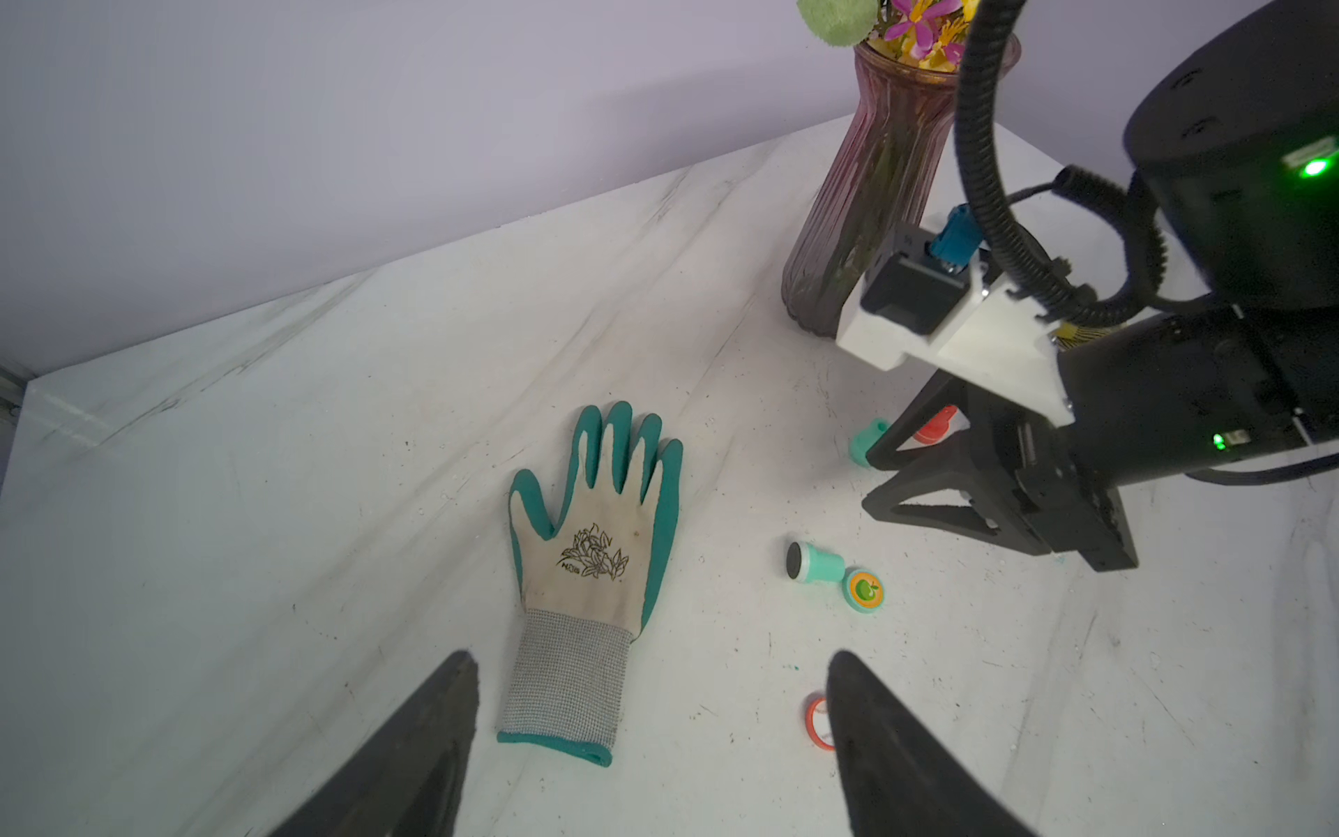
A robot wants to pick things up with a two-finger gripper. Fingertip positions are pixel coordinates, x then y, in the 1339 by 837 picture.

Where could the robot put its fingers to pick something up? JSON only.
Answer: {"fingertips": [[808, 604], [817, 539]]}

